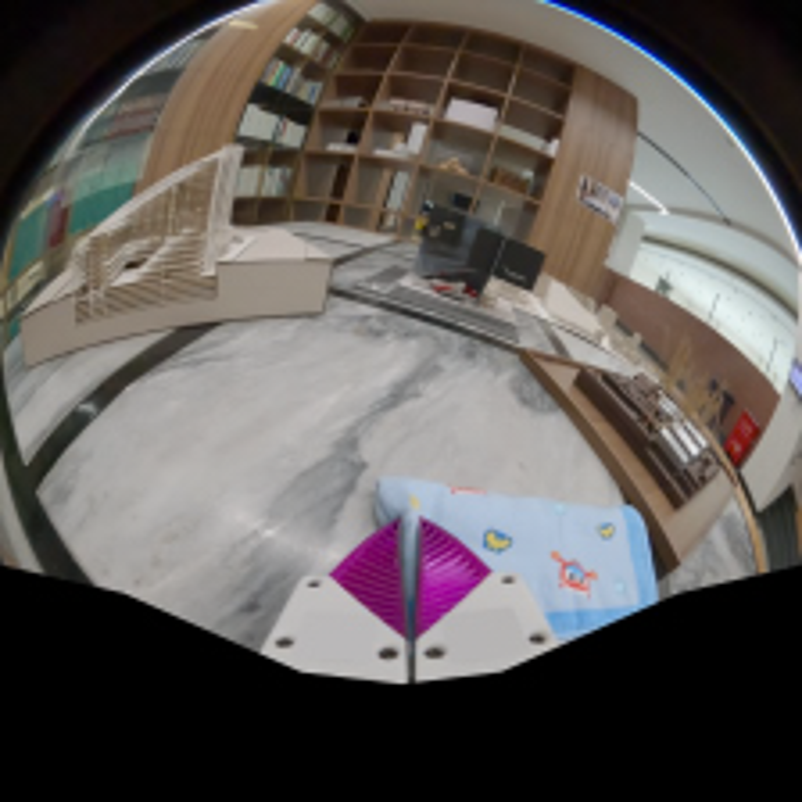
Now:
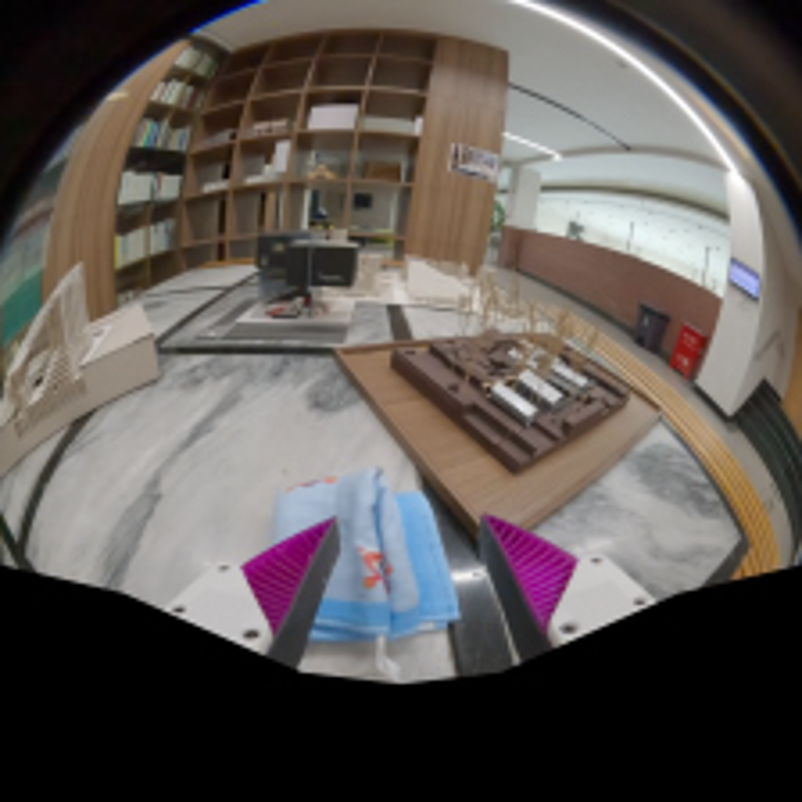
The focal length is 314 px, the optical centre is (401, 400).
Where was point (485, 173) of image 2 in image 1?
[607, 212]
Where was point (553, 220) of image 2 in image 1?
[646, 271]
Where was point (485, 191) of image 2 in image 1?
[604, 229]
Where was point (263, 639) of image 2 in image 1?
on the gripper
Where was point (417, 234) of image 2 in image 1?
hidden
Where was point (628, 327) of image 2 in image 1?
[694, 398]
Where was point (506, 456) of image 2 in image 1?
[674, 493]
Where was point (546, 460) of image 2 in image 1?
[690, 503]
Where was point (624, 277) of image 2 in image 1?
[703, 349]
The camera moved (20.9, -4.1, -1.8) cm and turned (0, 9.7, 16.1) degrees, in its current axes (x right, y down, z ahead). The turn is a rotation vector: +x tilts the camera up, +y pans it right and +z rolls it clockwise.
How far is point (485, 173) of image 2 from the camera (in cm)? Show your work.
Same point in image 1: (607, 212)
Lens distortion: too large to triangulate
Estimated depth ≈ 211.1 cm
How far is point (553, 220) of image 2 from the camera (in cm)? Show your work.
Same point in image 1: (646, 271)
Lens distortion: too large to triangulate
Estimated depth ≈ 581.9 cm
